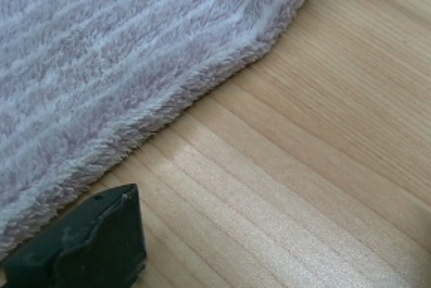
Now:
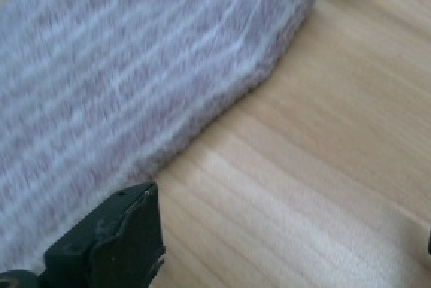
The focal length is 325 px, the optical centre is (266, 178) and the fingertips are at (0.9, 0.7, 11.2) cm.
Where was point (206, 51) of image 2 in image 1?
[202, 20]
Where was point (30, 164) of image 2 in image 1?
out of view
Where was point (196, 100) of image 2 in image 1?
[189, 68]
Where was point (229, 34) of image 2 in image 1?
[227, 5]
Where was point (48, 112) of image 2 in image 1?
[16, 72]
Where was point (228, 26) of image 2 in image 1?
out of view
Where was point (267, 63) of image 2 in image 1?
[268, 37]
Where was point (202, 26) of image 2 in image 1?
out of view
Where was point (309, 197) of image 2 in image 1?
[310, 179]
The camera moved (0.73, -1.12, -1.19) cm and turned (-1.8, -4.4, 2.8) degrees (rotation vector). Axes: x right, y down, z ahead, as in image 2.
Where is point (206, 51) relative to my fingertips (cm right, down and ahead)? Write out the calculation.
In image 1: (202, 20)
Lens distortion: small
With the camera's turn undone = (202, 20) rotated by (1.8, 4.4, -2.8) degrees = (219, 12)
Shift in y = 12 − 51 = -39 px
Pixels from centre = 12 − 178 = -166 px
Depth = (focal length × move down − pixels from centre × move ahead) ÷ shift = (325 × (-1.12) − (-166) × (-1.19)) ÷ (-39) = (-364 − 197.54) ÷ (-39) = -561.54 ÷ (-39) = 14.4 cm
Right of the camera = (x − centre x) × depth ÷ focal length = (206 − 266) × 14.4 ÷ 325 = -2.7 cm
Down from the camera = (y − centre y) × depth ÷ focal length = (51 − 178) × 14.4 ÷ 325 = -5.6 cm
Offset = (right, down, depth) − fingertips = (-2.7, -5.6, 14.4) − (0.9, 0.7, 11.2) = (-3.6, -6.3, 3.2) cm
Would closing now pinch that exact spot? no
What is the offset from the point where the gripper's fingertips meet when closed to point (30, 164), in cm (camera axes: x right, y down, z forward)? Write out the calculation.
In image 1: out of view, so can't triangulate
Depth ≈ 12.9 cm
Right of the camera = (x − centre x) × depth ÷ focal length = (30 − 266) × 12.9 ÷ 325 = -9.4 cm
Down from the camera = (y − centre y) × depth ÷ focal length = (164 − 178) × 12.9 ÷ 325 = -0.6 cm
Offset = (right, down, depth) − fingertips = (-9.4, -0.6, 12.9) − (0.9, 0.7, 11.2) = (-10.3, -1.3, 1.7) cm
Would closing now pinch that exact spot? no
